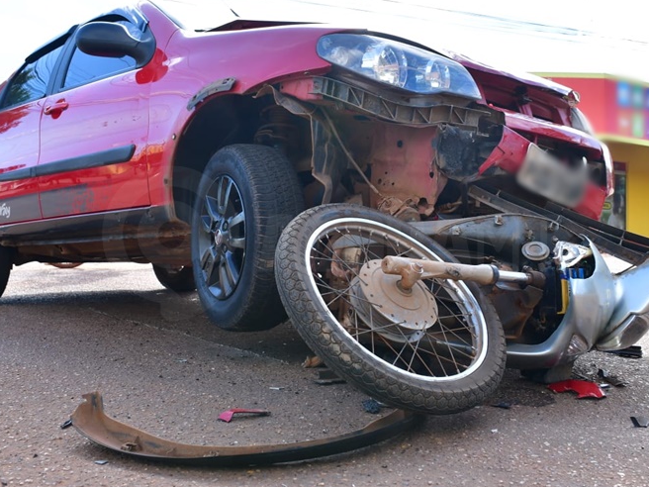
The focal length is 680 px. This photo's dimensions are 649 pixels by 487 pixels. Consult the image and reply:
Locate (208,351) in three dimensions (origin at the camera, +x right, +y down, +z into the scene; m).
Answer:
(-0.60, 0.56, 3.54)

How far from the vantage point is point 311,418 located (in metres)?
2.42

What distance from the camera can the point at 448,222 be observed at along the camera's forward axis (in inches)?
111

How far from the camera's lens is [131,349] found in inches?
141

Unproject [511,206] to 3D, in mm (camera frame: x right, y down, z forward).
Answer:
(825, -163, 2995)

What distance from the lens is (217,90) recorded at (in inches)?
116

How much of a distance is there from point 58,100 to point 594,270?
3.20m

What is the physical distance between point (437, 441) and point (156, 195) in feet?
6.15

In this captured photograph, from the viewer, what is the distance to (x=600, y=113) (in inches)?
291

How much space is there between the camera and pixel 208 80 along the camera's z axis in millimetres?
3018

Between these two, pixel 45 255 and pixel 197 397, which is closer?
pixel 197 397

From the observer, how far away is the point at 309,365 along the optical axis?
316cm

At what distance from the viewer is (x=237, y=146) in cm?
298

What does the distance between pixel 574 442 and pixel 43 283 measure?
6820mm

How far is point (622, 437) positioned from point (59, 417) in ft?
6.34

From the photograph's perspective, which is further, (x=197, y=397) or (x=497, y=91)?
(x=497, y=91)

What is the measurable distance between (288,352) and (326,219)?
125 centimetres

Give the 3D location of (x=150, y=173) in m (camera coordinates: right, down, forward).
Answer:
(-0.85, -0.34, 3.35)

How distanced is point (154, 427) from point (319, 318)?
0.69m

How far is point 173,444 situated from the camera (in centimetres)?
205

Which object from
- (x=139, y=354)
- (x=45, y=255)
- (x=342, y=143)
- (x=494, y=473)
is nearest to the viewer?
(x=494, y=473)

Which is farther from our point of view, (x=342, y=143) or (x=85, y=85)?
(x=85, y=85)

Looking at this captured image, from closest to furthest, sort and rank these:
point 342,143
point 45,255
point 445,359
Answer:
point 445,359, point 342,143, point 45,255
